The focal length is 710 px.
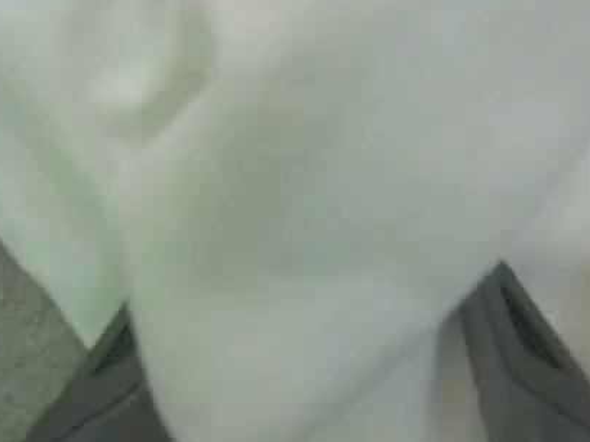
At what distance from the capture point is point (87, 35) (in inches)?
3.45

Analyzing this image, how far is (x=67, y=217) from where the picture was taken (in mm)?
90

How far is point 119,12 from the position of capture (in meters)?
0.088

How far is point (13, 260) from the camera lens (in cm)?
9.0

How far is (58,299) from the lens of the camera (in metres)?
0.090

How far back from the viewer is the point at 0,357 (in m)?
0.092

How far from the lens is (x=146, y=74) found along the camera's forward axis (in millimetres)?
88
